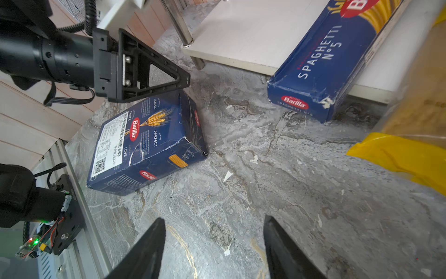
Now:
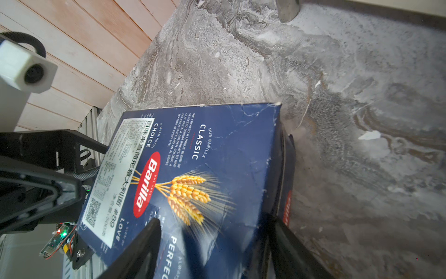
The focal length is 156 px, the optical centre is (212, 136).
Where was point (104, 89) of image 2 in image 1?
[71, 123]
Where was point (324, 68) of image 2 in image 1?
[215, 86]
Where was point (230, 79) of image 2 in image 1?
hidden
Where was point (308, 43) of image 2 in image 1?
[209, 77]
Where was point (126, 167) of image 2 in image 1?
[118, 137]
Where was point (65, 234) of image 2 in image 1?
[37, 241]
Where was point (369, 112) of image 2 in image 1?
[229, 99]
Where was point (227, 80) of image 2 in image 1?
hidden
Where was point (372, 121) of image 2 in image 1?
[230, 102]
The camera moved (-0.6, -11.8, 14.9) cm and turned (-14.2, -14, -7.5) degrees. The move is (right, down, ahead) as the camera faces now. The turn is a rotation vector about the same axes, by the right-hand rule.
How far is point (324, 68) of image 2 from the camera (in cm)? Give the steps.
Same point in image 1: (215, 86)
Lens distortion: small
With the camera's turn undone = (215, 86) rotated by (14.2, 14, 7.5) degrees = (268, 39)
Disparity in x = 268 - 324 = -56 px
Pixels from centre = 268 - 212 = 56 px
Depth = (focal length * move right - pixels from centre * move ahead) / disparity = (156 * (-0.6) - 56 * 14.9) / (-56) = (-93.6 - 834.4) / (-56) = -928 / (-56) = 16.6 cm
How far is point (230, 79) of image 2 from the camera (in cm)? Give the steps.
Same point in image 1: hidden, so can't triangulate
Depth: about 22.2 cm
